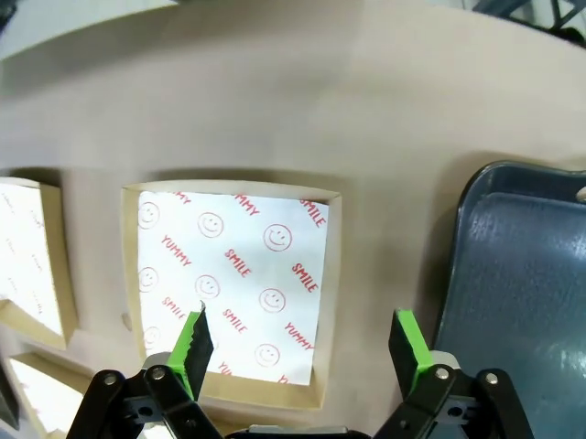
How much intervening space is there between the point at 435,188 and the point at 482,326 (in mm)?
103

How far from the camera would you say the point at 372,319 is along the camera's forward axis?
21.4cm

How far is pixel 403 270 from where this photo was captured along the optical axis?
0.671 feet

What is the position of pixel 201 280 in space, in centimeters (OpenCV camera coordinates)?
(-6.4, 3.7, 22.2)

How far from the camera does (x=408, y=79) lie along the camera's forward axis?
0.180 metres

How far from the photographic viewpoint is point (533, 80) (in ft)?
0.547

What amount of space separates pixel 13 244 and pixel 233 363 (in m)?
0.246

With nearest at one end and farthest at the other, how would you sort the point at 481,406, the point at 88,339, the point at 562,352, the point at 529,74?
the point at 481,406 → the point at 529,74 → the point at 562,352 → the point at 88,339

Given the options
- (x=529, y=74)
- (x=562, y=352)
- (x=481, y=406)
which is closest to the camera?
(x=481, y=406)

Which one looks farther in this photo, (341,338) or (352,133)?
(341,338)

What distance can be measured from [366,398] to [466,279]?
118 millimetres

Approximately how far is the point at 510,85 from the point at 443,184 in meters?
0.084

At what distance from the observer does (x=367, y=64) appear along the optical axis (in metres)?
0.181

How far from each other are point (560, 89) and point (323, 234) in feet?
0.661

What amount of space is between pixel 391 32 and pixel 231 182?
138 millimetres

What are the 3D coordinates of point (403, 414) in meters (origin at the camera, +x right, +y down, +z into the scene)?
(0.030, 0.051, 0.077)

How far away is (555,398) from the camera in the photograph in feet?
0.678

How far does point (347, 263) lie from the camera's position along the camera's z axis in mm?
208

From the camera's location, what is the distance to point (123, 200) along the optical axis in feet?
0.641

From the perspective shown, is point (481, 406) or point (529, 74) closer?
point (481, 406)

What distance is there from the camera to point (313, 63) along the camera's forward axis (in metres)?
0.185

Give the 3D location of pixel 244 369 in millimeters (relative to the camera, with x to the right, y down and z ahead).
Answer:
(-37, 108, 235)
